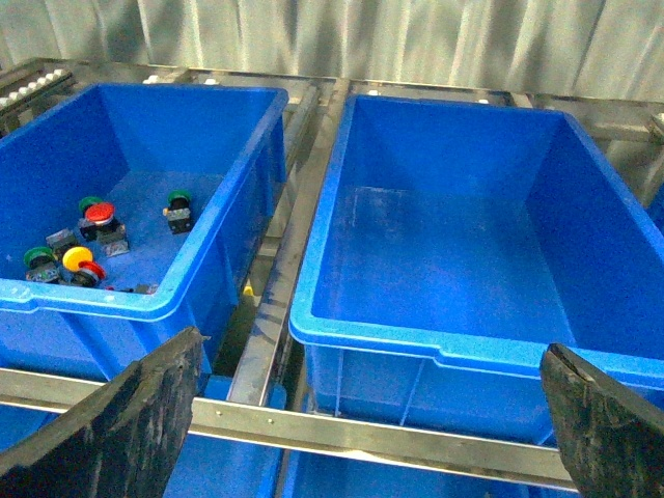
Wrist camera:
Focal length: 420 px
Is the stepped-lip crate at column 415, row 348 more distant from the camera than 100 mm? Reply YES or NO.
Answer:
YES
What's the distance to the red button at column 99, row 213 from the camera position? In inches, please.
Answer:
About 24.8 in from the camera.
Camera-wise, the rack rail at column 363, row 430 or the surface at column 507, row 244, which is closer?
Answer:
The rack rail at column 363, row 430, I think.
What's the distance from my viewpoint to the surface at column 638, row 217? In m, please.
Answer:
It's 0.438 m away.
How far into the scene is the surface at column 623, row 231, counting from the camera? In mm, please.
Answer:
About 451 mm from the camera.
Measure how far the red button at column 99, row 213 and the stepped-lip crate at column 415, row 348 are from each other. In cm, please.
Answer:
Just about 54.4 cm.
